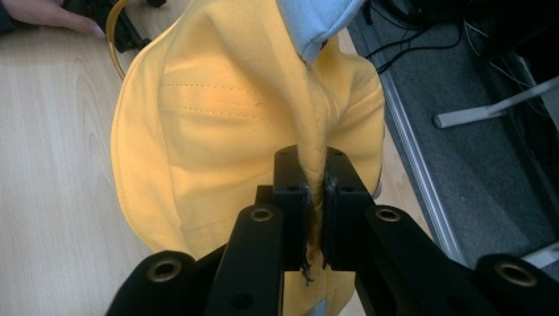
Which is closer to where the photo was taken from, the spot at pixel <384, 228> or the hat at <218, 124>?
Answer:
The spot at pixel <384, 228>
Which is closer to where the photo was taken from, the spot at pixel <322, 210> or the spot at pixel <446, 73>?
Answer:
The spot at pixel <322, 210>
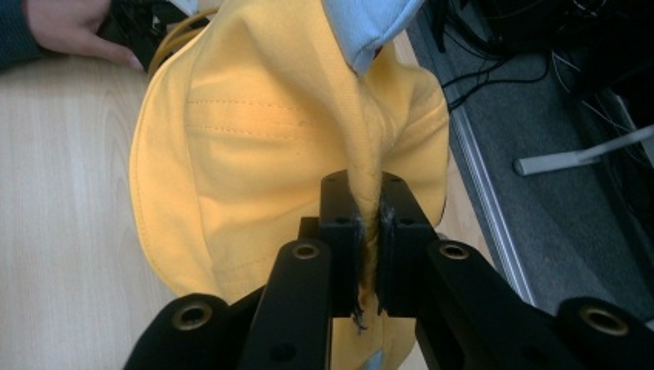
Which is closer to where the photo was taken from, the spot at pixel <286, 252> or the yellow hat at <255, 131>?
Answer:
The spot at pixel <286, 252>
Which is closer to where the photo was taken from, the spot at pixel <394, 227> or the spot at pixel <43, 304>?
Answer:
The spot at pixel <394, 227>
